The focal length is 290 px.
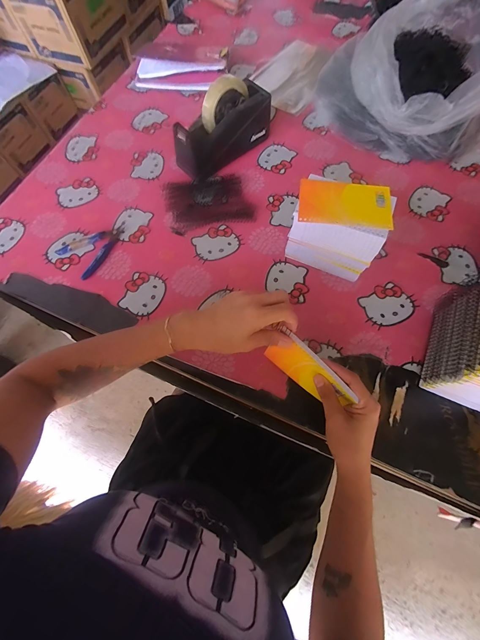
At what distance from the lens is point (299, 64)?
2.416 ft

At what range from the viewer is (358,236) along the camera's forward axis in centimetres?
40.0

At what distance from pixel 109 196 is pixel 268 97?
1.221 ft

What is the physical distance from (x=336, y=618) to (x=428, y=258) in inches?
21.09

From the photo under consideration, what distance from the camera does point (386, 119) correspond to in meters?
0.535

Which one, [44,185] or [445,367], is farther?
[44,185]

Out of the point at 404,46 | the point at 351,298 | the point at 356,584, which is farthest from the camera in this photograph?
the point at 404,46

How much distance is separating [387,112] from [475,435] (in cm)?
56.7

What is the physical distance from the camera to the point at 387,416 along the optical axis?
42.1 centimetres

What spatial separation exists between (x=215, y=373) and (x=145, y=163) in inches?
19.18

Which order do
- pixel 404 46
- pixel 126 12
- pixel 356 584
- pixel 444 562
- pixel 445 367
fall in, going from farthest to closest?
pixel 126 12, pixel 444 562, pixel 404 46, pixel 445 367, pixel 356 584

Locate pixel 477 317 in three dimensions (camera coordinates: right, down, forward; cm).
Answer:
(29.5, -0.3, 35.5)

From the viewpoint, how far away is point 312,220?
40.0 cm

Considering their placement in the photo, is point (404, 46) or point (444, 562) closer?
point (404, 46)

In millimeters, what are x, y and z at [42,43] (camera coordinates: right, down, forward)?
(-1068, -1495, 1542)

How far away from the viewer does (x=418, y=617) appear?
1.049 meters

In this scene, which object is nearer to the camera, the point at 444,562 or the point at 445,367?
the point at 445,367

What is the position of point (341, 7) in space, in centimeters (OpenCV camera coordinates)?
(30.1, -92.3, 84.4)

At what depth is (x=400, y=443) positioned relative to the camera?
1.328 feet

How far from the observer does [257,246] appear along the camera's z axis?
1.743 feet

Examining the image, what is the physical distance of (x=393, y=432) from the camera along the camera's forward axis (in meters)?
0.411

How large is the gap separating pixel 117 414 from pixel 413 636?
140.4cm

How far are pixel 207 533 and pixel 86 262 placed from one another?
1.547 feet
